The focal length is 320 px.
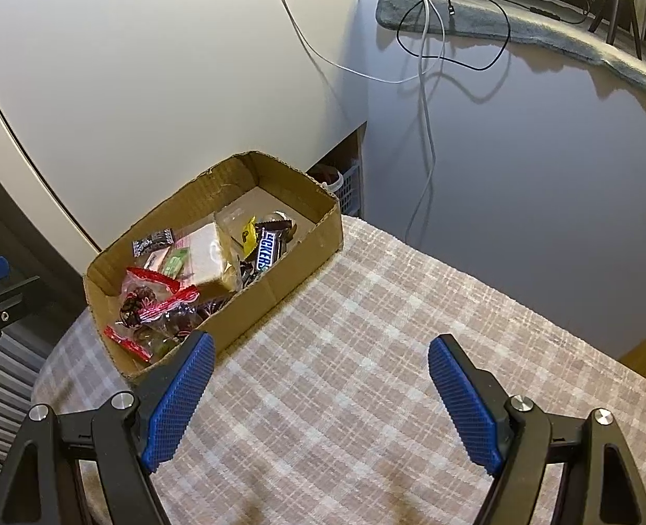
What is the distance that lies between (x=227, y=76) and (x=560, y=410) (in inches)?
21.58

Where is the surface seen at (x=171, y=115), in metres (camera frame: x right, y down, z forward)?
(-0.190, -0.183, 0.340)

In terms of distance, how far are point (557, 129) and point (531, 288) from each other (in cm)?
44.6

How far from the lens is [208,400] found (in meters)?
0.260

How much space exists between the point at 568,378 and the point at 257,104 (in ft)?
1.751

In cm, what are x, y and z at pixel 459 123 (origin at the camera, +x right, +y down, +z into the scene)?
(27.9, -28.0, 56.9)

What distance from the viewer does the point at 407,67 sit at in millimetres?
549

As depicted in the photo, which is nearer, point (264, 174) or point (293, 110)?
point (264, 174)

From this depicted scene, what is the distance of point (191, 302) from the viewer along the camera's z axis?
249 millimetres

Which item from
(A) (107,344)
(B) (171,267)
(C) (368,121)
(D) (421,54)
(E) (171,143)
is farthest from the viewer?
(C) (368,121)

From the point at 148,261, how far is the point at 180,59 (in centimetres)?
24.5

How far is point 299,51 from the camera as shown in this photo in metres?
0.448

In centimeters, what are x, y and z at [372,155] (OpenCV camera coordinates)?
(12.9, -27.7, 79.8)

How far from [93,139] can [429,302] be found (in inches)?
15.60

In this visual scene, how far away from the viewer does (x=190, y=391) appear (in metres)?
0.089

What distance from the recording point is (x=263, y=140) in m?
0.496

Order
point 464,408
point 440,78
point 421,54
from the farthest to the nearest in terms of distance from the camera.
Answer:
point 440,78 > point 421,54 > point 464,408

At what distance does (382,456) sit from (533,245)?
2.099 ft

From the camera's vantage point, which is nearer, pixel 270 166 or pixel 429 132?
pixel 270 166

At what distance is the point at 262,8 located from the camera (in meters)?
0.345

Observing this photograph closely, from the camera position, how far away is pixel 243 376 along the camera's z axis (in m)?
0.273

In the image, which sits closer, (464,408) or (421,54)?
(464,408)

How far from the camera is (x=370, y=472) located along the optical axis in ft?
0.698
